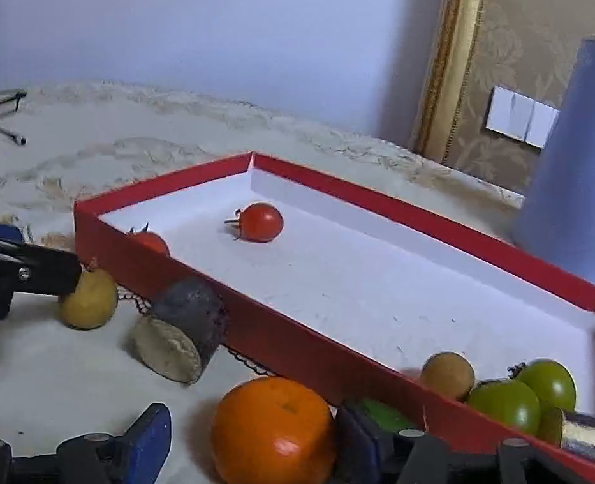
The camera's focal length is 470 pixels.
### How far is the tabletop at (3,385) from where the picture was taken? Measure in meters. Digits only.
0.158

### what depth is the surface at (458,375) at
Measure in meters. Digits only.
0.194

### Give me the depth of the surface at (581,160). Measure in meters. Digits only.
0.365

